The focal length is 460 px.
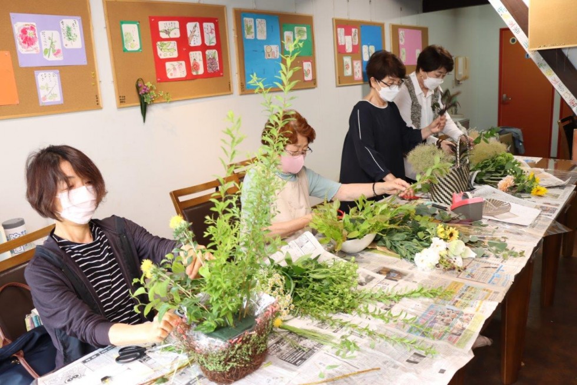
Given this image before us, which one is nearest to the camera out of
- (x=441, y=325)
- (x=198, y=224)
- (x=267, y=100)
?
(x=267, y=100)

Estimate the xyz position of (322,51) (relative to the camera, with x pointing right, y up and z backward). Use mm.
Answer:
(384, 1572, -5078)

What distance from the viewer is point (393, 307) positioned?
144 centimetres

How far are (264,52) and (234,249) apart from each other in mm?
3560

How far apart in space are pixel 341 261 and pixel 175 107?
8.20ft

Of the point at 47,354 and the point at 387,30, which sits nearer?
the point at 47,354

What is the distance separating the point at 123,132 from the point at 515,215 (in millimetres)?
2621

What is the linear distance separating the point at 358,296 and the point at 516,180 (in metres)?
1.72

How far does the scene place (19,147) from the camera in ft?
9.21

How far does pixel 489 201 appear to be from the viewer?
7.79 feet

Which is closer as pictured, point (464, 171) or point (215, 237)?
point (215, 237)

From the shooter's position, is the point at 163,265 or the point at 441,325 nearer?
the point at 441,325

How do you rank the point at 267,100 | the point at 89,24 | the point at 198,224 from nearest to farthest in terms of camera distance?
the point at 267,100
the point at 198,224
the point at 89,24

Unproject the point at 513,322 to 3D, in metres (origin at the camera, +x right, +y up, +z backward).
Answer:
(1.02, -0.59, -2.06)

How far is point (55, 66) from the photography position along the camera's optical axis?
2.91 m

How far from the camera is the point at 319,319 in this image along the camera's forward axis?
1.38 meters

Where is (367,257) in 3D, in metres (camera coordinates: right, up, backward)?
(0.32, -0.27, -1.86)

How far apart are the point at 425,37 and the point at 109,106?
5315mm

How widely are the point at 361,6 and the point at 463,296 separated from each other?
4.87 meters

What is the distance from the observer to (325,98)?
5230 mm

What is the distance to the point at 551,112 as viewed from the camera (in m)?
7.63

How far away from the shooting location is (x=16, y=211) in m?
2.80

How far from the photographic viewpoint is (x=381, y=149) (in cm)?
296
